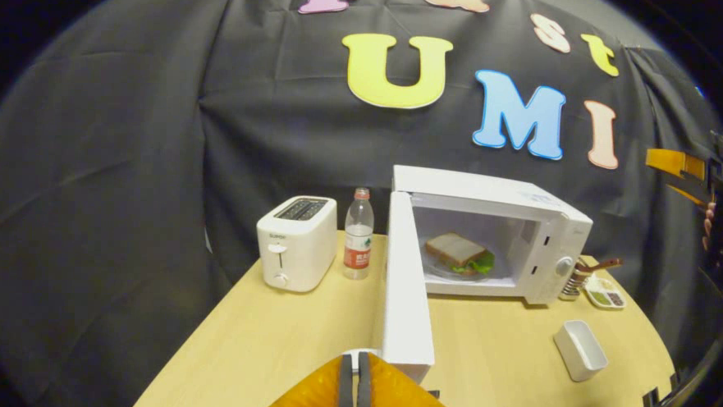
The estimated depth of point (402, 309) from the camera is 16.5 centimetres.
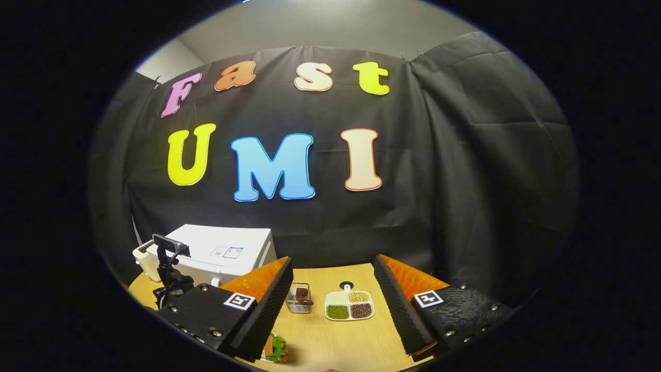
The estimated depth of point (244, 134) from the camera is 57.3 centimetres.
